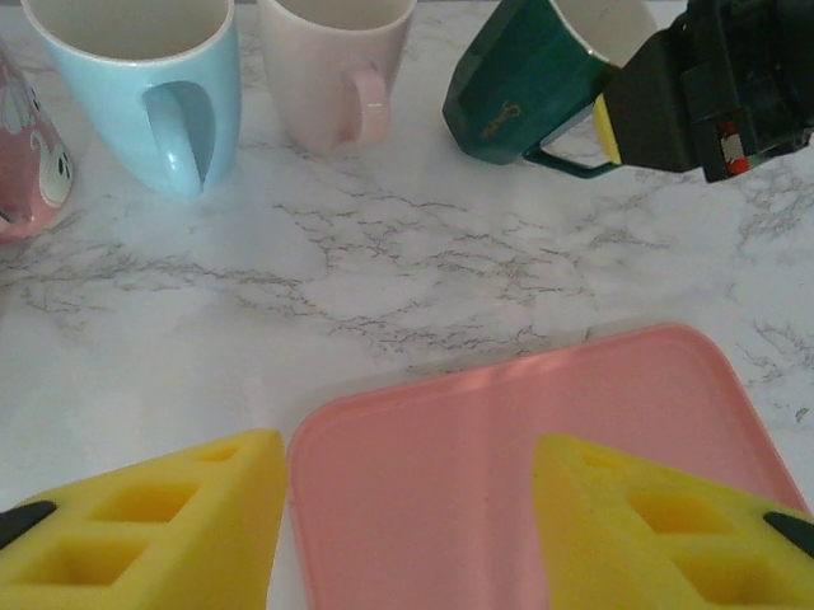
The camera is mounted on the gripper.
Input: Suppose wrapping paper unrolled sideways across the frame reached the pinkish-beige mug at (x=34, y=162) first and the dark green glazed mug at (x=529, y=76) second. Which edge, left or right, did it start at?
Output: Left.
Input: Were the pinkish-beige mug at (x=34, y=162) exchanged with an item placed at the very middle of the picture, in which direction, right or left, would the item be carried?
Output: Left.
